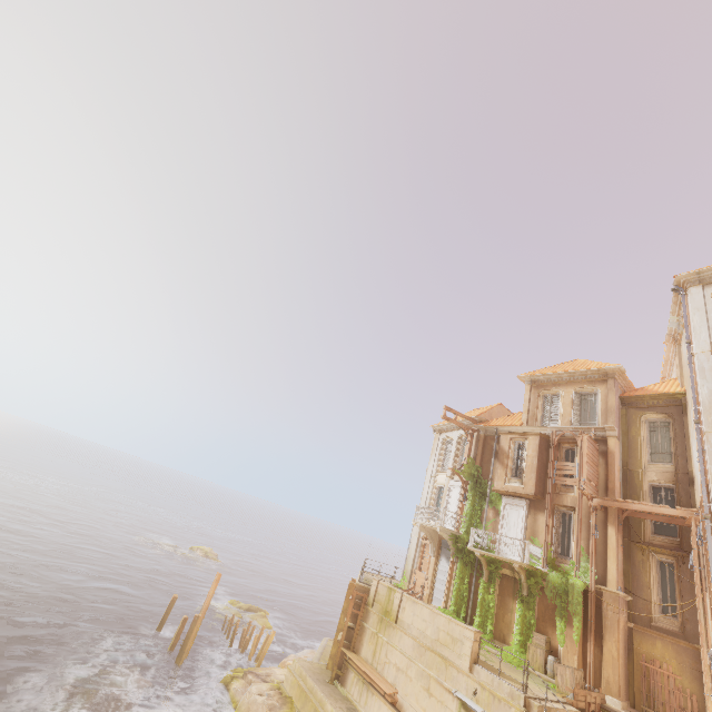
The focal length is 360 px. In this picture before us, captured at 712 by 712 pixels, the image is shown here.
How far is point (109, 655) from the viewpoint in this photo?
23.1 metres

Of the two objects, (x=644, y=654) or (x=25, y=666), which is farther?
(x=25, y=666)

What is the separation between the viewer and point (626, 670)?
16609 mm

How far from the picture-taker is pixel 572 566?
19.0m

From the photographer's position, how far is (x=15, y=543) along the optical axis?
37031 millimetres

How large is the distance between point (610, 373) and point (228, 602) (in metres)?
41.9

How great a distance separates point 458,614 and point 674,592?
36.0 ft

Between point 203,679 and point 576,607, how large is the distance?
24.2 metres

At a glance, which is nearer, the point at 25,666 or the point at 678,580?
the point at 678,580

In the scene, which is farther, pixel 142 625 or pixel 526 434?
pixel 142 625

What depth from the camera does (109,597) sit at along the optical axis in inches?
1251

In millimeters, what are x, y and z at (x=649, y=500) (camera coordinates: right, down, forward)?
(16173, 7948, 19641)

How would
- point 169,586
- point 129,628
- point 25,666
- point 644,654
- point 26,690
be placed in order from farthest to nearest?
point 169,586, point 129,628, point 25,666, point 26,690, point 644,654

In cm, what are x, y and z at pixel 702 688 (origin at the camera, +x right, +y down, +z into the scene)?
(1453, 1392, 1492)

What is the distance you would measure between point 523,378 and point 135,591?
4152 centimetres

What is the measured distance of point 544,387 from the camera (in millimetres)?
25125

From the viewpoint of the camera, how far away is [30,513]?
166ft

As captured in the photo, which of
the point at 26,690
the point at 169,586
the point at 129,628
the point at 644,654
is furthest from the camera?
the point at 169,586

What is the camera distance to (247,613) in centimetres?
3612

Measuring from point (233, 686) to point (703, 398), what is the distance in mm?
29617

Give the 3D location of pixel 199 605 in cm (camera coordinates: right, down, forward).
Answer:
(-1564, 2499, 3562)

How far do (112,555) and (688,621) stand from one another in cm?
5474

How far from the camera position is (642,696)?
1605 cm
